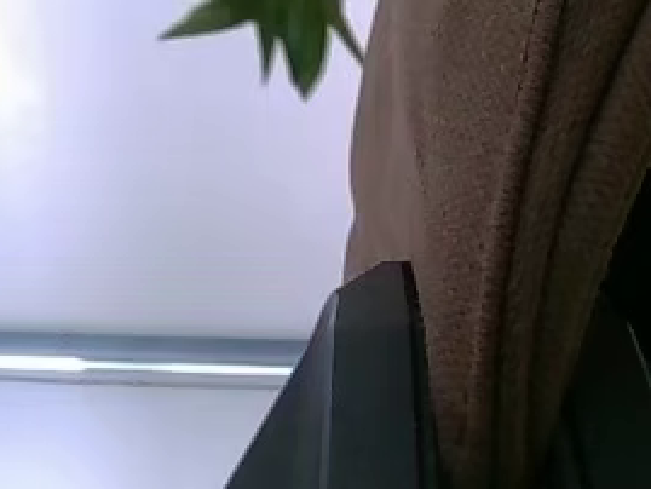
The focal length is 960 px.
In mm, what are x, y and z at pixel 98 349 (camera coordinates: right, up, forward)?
(-229, -106, 973)

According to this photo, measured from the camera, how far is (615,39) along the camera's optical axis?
6.6 cm

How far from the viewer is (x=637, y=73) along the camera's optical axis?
0.065 m

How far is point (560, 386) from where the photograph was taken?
0.218ft

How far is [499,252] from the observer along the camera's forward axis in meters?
0.065

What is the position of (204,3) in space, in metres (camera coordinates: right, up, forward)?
(-0.054, 0.109, 0.429)

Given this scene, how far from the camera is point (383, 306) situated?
0.261 feet

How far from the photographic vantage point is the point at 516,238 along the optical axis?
6.5 cm

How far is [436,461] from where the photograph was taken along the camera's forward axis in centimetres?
6.6

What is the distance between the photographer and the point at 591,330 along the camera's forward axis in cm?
7.5

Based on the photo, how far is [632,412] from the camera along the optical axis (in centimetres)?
6.7
